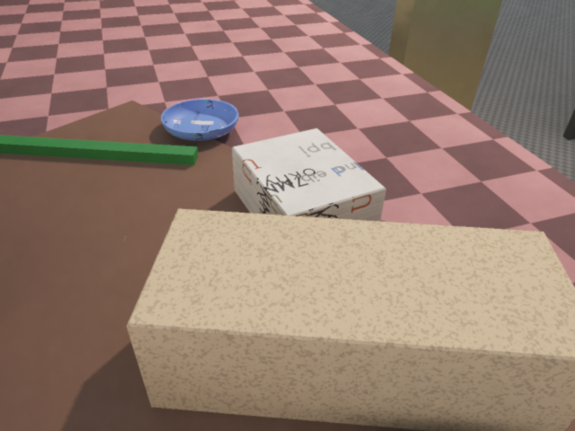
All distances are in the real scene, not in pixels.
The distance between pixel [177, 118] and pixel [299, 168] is 6 in.
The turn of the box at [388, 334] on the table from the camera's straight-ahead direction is 86°.
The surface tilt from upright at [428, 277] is 90°.
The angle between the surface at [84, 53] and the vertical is 90°.
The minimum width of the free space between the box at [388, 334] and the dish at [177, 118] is 6 in.
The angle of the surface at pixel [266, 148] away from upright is 90°.
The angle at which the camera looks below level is 38°.
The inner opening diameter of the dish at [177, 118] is 2 in.
